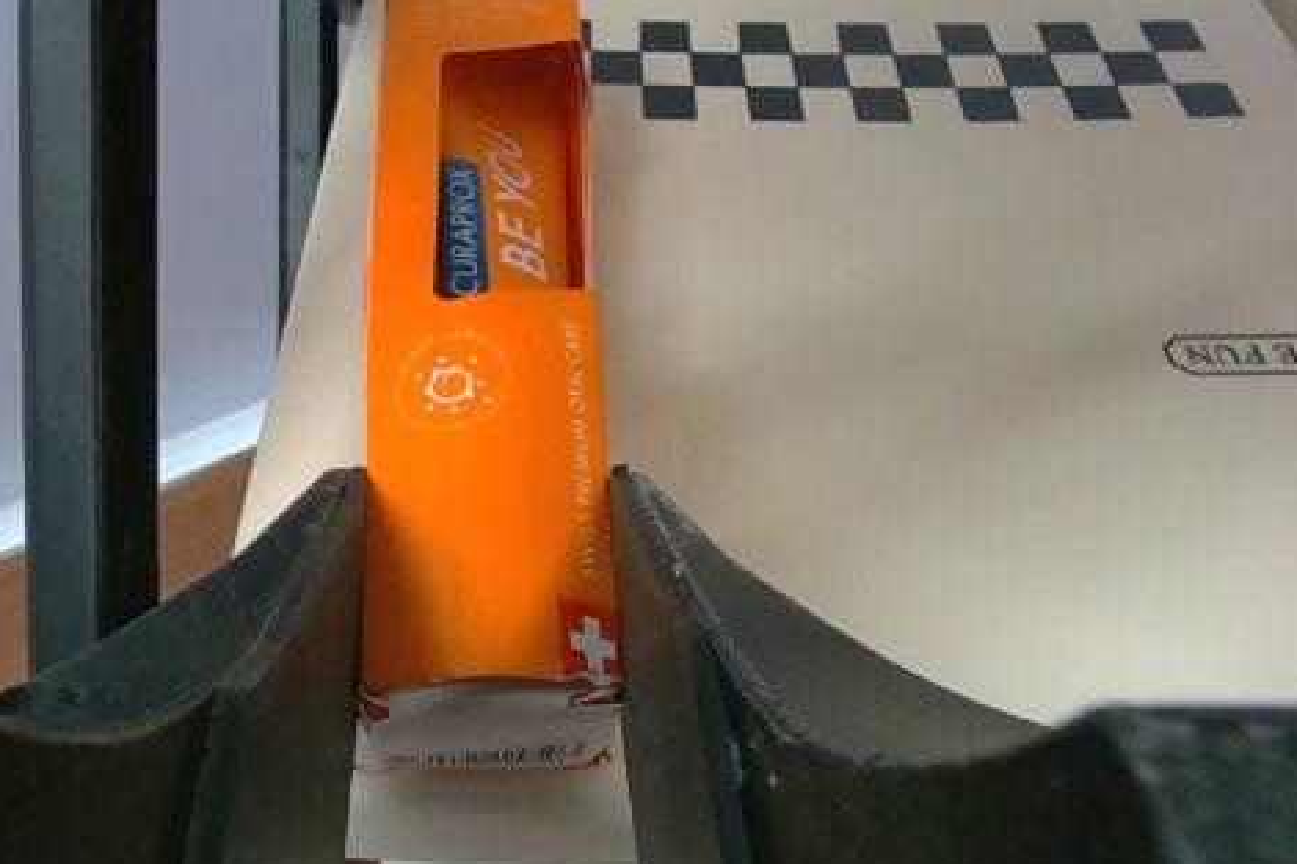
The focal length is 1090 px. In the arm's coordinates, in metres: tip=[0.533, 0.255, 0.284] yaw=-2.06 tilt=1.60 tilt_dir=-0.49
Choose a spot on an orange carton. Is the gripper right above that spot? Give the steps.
Orange carton: at (484, 434)
Where the gripper would land: (489, 497)
Gap right in the image ≈ 0.000 m
Gap up in the image ≈ 0.004 m
Image right, in the arm's axes = (cos(yaw), sin(yaw)) = (cos(-2.06), sin(-2.06)) = (-0.470, -0.883)
Image up, in the arm's axes = (-sin(yaw), cos(yaw)) = (0.883, -0.470)
Move = gap right × image right + gap up × image up = 0.000 × (-0.470, -0.883) + 0.004 × (0.883, -0.470) = (0.004, -0.002) m
New position = tip + move = (0.533, 0.255) + (0.004, -0.002) = (0.537, 0.253) m
Distance to move = √(0.004² + (-0.002)²) = 0.004 m
Lined up (within 0.02 m)? 0.004 < 0.02, so yes
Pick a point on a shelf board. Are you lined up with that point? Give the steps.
Shelf board: at (923, 324)
Where the gripper would land: (489, 497)
Gap right in the image ≈ 0.082 m
Gap up in the image ≈ 0.059 m
Image right, in the arm's axes = (cos(yaw), sin(yaw)) = (cos(-2.06), sin(-2.06)) = (-0.470, -0.883)
Image up, in the arm's axes = (-sin(yaw), cos(yaw)) = (0.883, -0.470)
Move = gap right × image right + gap up × image up = 0.082 × (-0.470, -0.883) + 0.059 × (0.883, -0.470) = (0.014, -0.100) m
New position = tip + move = (0.533, 0.255) + (0.014, -0.100) = (0.547, 0.155) m
Distance to move = √(0.014² + (-0.100)²) = 0.101 m
Lined up (within 0.02 m)? 0.101 ≥ 0.02, so no
